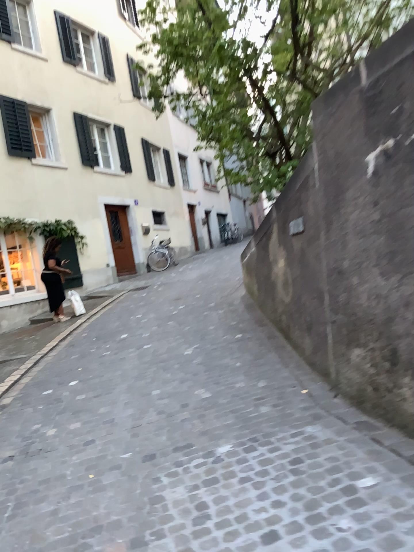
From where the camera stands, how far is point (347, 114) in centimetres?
288

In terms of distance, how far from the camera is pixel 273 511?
7.04ft

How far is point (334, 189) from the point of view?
10.3ft

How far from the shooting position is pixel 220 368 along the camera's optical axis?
4441mm

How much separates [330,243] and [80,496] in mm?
2295

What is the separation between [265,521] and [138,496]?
775mm

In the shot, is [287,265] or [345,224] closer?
[345,224]

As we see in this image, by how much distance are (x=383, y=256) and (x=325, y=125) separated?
3.48 ft

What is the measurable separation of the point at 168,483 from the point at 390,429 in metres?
1.30

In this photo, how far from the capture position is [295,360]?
4.28 m

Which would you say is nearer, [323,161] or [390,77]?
[390,77]

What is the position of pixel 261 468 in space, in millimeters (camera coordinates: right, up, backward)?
(304, -1095, -2539)

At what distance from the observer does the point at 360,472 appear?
231 cm

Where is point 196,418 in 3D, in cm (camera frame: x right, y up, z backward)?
(-7, -110, -341)

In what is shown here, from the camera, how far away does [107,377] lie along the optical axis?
16.0 feet

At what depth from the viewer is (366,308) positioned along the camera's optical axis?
286cm

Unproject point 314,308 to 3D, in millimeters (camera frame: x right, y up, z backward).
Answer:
(880, -310, -3713)

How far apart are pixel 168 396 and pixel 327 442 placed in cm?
166

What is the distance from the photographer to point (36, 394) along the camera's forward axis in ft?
16.1

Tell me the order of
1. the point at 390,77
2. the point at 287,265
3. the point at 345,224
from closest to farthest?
the point at 390,77 → the point at 345,224 → the point at 287,265

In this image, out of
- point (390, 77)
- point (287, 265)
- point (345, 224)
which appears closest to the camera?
point (390, 77)

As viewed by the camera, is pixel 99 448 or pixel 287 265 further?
pixel 287 265

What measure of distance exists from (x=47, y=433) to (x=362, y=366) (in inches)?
99.6
